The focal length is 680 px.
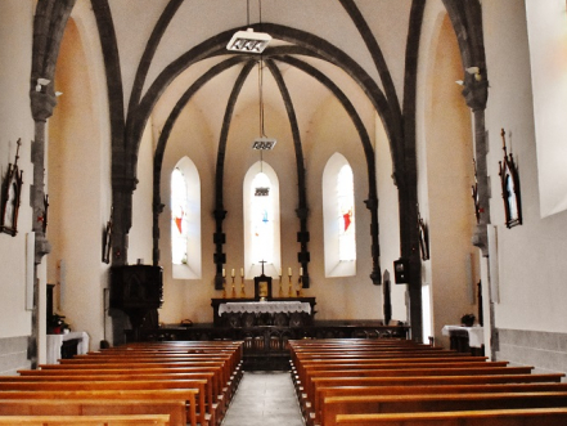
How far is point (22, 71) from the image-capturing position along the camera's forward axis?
10450 mm

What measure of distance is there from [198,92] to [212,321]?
8019mm

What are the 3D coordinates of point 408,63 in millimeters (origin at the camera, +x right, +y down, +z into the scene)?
(2939, -3525, 16319)

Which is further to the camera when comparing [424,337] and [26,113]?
[424,337]

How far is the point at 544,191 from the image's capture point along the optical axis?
857 centimetres

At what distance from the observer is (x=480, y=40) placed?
10.9 metres

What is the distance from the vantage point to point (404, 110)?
55.7 ft

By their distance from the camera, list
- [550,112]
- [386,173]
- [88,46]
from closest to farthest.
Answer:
[550,112]
[88,46]
[386,173]

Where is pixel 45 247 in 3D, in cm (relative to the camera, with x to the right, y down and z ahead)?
(-381, 56, 1078)

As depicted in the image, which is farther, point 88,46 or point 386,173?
point 386,173

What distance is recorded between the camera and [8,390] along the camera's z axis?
6421 mm

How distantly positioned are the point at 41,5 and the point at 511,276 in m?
8.37

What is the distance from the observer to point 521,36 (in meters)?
9.43

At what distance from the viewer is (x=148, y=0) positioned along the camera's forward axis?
51.7 ft

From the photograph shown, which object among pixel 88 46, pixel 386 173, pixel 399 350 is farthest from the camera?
pixel 386 173

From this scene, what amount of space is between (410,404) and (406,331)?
12.5 m

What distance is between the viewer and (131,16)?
15.8 metres

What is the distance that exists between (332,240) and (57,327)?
13.3 metres

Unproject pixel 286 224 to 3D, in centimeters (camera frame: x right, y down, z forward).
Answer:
(8, 43, 2540)

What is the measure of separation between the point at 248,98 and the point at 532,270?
688 inches

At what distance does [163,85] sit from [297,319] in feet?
26.2

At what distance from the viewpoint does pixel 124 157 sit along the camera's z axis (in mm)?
16960

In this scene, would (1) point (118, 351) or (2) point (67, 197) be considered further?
(2) point (67, 197)
